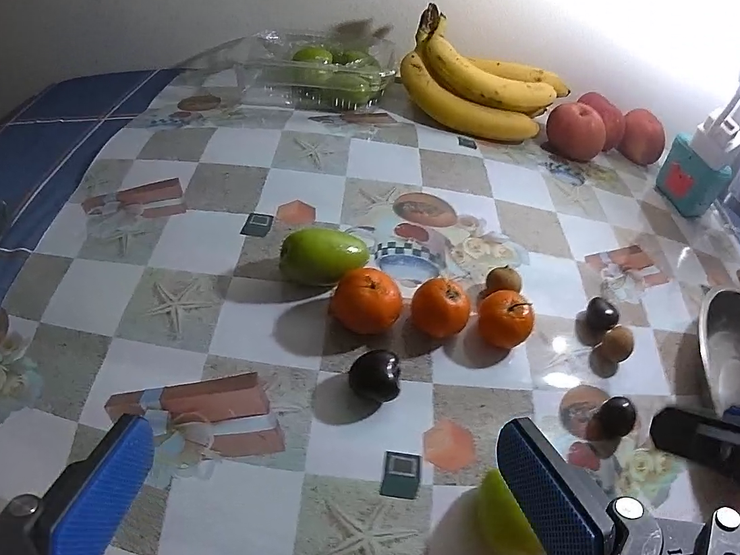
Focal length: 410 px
### Longest visible extent of the green fruit at (316, 257)? Give it in cm.
5.4 centimeters.

### depth of the brown fruit at (616, 346)
Give it in cm.
23.1 centimeters.

### How wide do my fingers need to spread to hold the green fruit at (316, 257)? Give it in cm.
3.6 centimeters.

### Estimate how far from the lens the green fruit at (316, 257) is. Give it in cm.
25.0 centimeters.

